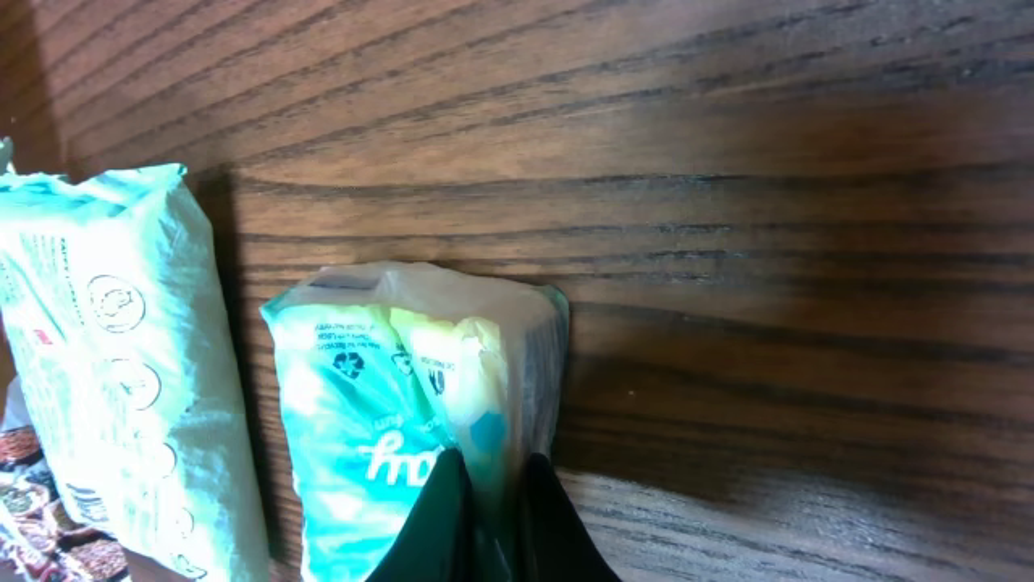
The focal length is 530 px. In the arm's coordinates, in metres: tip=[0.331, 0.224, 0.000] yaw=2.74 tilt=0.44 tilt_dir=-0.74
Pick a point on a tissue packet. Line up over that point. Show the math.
Tissue packet: pixel (422, 348)
Where the gripper would land: (535, 448)
Gap right in the image ≈ -0.011 m
Gap up in the image ≈ 0.027 m
Image right, in the arm's axes = (cos(yaw), sin(yaw)) = (cos(2.74), sin(2.74)) = (-0.920, 0.391)
Image up, in the arm's axes = (-sin(yaw), cos(yaw)) = (-0.391, -0.920)
Move = gap right × image right + gap up × image up = -0.011 × (-0.920, 0.391) + 0.027 × (-0.391, -0.920) = (0.000, -0.029) m
Target = tip + move = (0.331, 0.224) + (0.000, -0.029) = (0.331, 0.195) m
Distance to move = √(0.000² + (-0.029)²) = 0.029 m
Already lined up (within 0.02 m)? 0.029 ≥ 0.02, so no
